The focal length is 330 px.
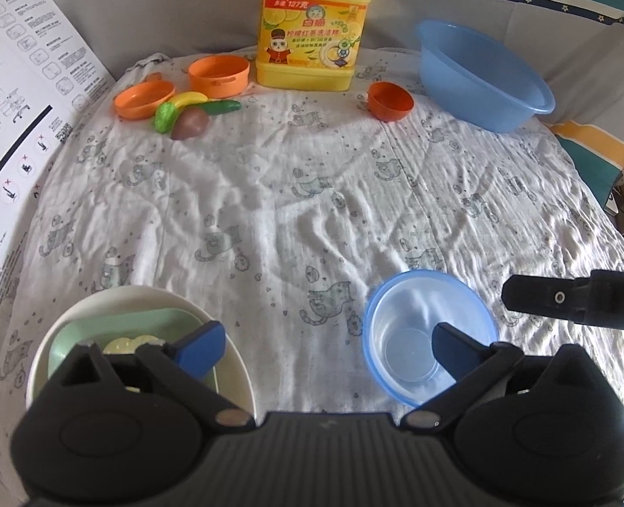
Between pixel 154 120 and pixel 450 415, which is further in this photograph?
pixel 154 120

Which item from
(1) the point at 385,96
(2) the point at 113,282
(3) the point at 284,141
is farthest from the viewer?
(1) the point at 385,96

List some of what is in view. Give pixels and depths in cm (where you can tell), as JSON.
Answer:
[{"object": "small clear blue bowl", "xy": [429, 336]}, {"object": "orange plate", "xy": [142, 98], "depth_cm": 39.3}, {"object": "white bowl", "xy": [232, 370], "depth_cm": 19.7}, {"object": "big blue basin", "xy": [481, 79]}, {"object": "small orange bowl", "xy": [391, 101], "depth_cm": 41.7}, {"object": "yellow detergent jug", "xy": [311, 32], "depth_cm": 36.8}]

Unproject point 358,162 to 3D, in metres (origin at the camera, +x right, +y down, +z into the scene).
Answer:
(0.053, -0.104, 0.360)

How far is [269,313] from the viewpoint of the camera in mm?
244

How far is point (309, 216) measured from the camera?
0.304 meters

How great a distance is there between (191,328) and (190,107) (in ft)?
0.913

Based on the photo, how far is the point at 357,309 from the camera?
0.255 meters

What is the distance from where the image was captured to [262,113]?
0.391 metres

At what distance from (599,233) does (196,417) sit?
563 millimetres

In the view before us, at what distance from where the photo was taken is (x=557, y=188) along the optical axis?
39.6 cm

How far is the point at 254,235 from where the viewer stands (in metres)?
0.283

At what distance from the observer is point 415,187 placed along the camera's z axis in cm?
35.0

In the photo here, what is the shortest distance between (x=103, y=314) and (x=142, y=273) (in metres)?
0.050

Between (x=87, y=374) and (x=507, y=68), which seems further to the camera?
(x=507, y=68)

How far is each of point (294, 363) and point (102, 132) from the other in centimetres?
38.8

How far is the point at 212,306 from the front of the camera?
244 mm

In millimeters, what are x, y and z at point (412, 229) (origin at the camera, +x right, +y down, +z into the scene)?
(101, -24, 312)
